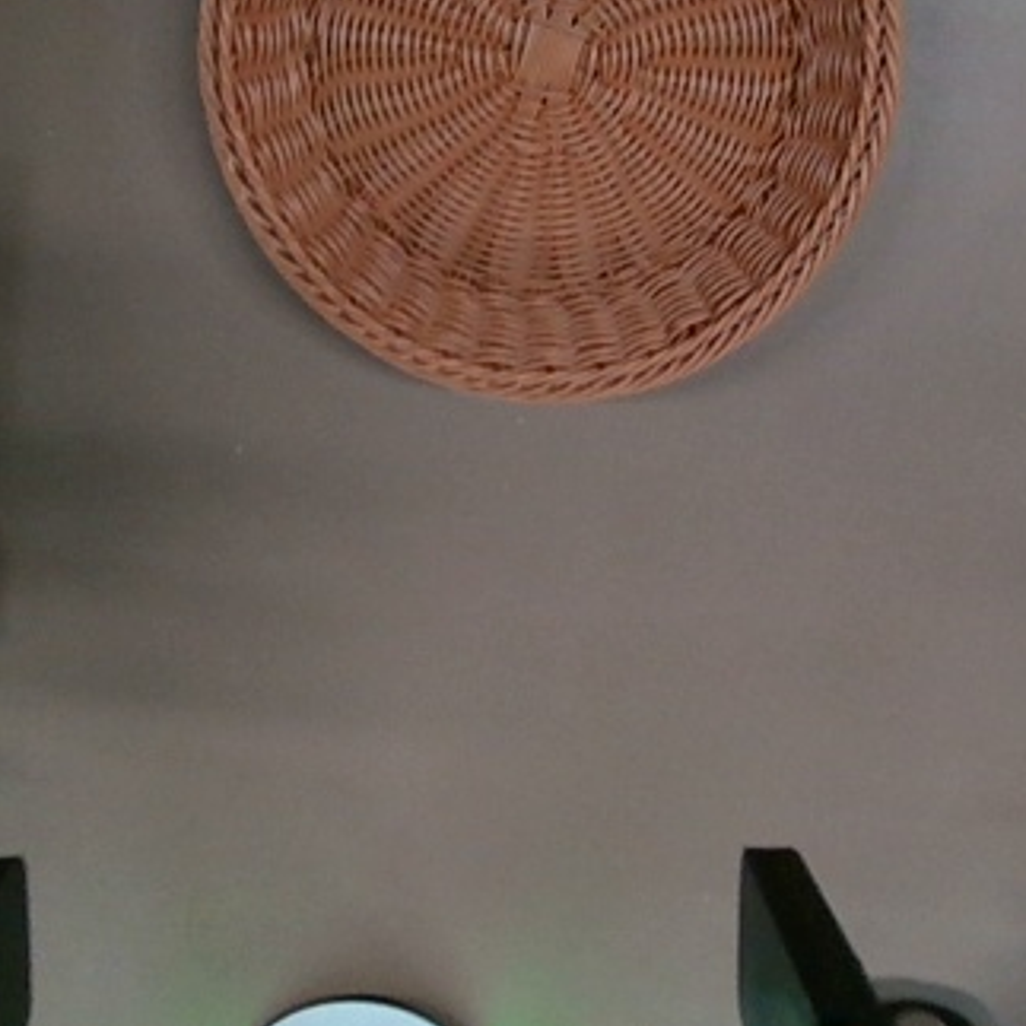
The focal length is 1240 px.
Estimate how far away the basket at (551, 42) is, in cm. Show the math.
True size ≈ 29.0 cm
Edges: (201, 38), (900, 38)
Apparent size = 900 - 201 = 699 px
Distance from the camera = focal length * true size / apparent size = 1240 * 29.0 / 699 = 51.4 cm
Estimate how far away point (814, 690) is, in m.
0.647
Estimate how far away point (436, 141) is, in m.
0.560
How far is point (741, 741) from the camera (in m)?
0.654
